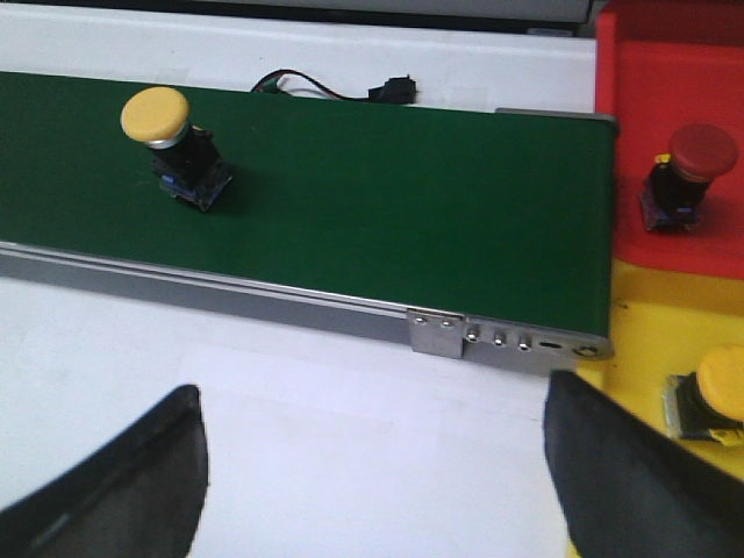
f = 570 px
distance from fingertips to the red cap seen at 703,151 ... 31cm.
